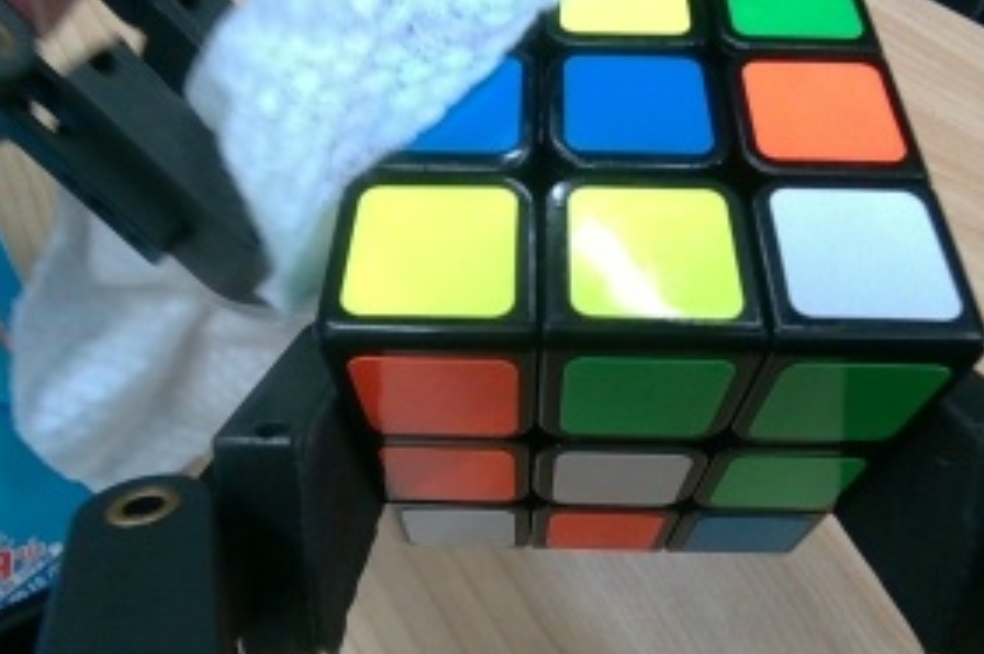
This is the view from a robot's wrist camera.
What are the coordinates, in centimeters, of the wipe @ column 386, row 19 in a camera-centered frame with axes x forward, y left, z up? (8.3, 1.5, 3.4)
